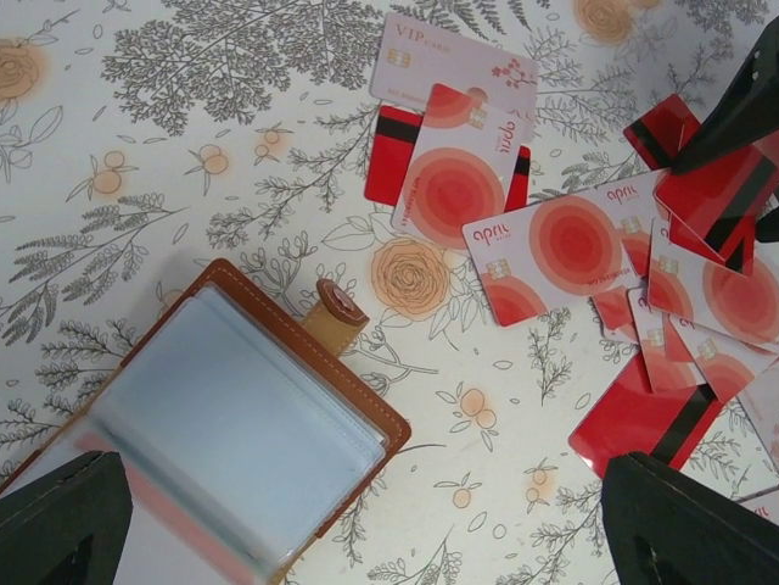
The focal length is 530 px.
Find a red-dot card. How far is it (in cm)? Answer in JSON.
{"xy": [468, 143], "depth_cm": 27.3}
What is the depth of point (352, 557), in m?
0.217
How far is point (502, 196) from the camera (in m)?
0.272
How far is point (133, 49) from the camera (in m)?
0.246
